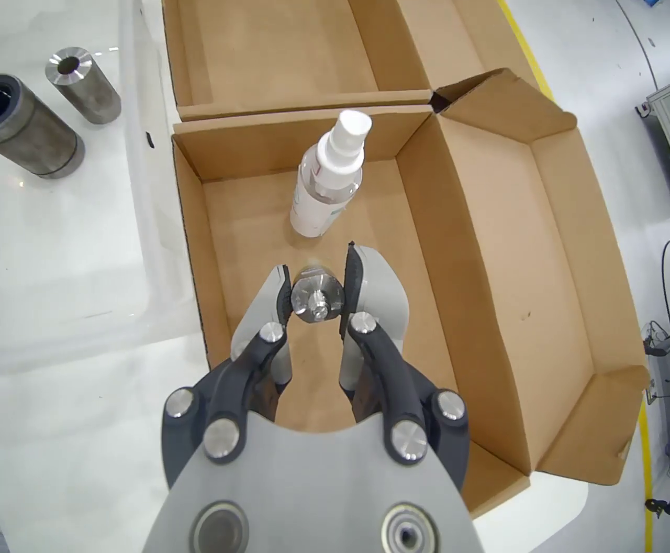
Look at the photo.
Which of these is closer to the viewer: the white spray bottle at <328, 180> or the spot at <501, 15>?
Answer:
The white spray bottle at <328, 180> is the nearer one.
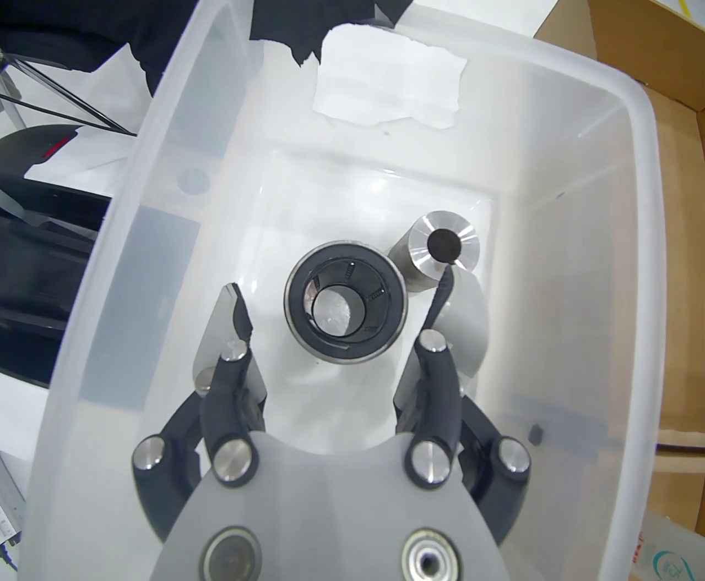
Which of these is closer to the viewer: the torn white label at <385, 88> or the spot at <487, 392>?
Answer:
The torn white label at <385, 88> is the nearer one.
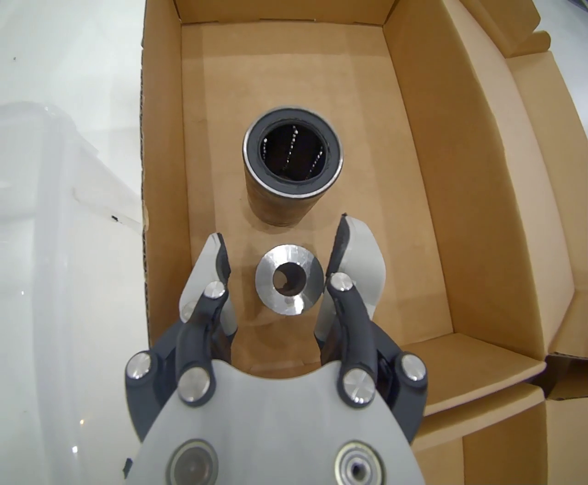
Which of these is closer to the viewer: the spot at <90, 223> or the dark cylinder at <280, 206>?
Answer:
The dark cylinder at <280, 206> is the nearer one.
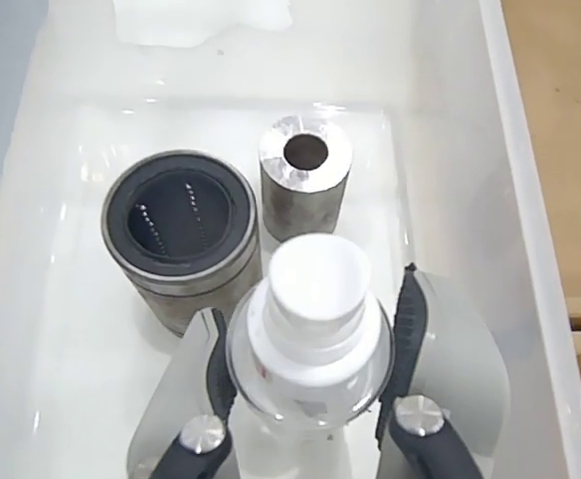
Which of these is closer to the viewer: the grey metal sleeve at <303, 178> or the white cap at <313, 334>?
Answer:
The white cap is the nearer one.
